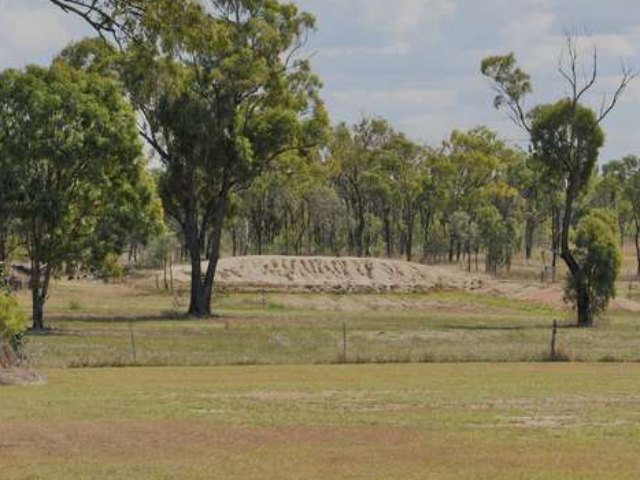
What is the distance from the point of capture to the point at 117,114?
61619mm

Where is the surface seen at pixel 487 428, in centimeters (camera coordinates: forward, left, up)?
(2552, -316, -357)

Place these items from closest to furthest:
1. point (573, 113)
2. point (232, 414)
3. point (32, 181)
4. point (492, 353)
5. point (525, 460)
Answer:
1. point (525, 460)
2. point (232, 414)
3. point (492, 353)
4. point (32, 181)
5. point (573, 113)

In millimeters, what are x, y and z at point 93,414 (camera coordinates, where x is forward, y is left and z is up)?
(28029, 4748, -3670)

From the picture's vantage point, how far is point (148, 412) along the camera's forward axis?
2870 cm

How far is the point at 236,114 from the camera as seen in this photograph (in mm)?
74929

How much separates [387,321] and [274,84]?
582 inches

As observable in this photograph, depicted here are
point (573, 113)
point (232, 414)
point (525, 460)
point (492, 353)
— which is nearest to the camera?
point (525, 460)

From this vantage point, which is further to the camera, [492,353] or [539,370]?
[492,353]

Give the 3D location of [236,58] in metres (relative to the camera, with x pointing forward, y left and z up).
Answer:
(72.80, 4.55, 9.88)

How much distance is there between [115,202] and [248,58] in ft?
47.8

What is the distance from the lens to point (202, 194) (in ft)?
261

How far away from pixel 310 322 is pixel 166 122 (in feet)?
45.4

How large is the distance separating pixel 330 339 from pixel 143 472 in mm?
39593

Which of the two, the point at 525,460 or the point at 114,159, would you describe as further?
the point at 114,159

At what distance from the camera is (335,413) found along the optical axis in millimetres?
28427

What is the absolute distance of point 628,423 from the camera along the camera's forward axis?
87.2 ft

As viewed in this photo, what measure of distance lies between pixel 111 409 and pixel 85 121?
3310cm

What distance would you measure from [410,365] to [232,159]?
3239 centimetres

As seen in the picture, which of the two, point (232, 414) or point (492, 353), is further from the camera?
point (492, 353)

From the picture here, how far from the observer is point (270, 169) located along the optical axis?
7837cm

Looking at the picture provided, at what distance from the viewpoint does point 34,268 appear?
200 ft

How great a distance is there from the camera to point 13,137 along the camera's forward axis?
5889 cm
